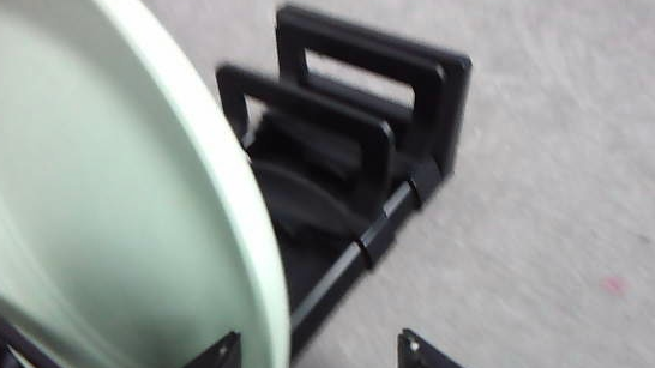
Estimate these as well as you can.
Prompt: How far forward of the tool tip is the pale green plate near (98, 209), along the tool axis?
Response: 55 millimeters

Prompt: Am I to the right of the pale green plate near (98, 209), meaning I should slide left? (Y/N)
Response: Y

